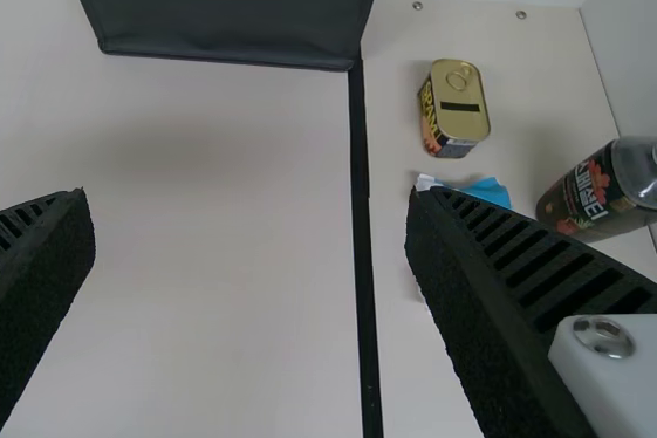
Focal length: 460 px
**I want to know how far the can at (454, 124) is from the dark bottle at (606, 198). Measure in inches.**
It comes to 5.7in.

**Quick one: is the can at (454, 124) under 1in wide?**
no

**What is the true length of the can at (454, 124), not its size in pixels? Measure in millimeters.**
It measures roughly 106mm.

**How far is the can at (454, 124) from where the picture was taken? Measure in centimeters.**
Roughly 46.3cm from the viewpoint.

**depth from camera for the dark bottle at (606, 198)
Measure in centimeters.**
Around 38.2cm.

